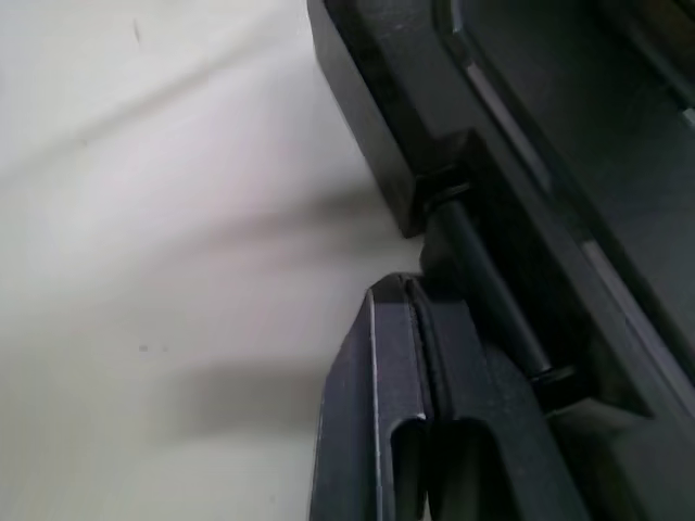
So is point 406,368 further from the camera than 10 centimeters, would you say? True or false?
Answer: False
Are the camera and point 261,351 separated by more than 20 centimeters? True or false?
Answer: False
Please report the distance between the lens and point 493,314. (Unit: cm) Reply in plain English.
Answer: Point 493,314 lies at roughly 7.0 centimeters from the camera.
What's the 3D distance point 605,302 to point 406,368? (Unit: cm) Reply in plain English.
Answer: Going straight from point 605,302 to point 406,368 covers 3.1 centimeters.
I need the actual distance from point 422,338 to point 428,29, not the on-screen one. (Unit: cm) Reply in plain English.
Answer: Between point 422,338 and point 428,29, the distance is 5.9 centimeters.
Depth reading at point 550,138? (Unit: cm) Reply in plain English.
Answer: The photo places point 550,138 at a depth of 7.3 centimeters.
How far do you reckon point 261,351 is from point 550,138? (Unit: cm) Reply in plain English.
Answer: A straight line from point 261,351 to point 550,138 would be 7.0 centimeters long.
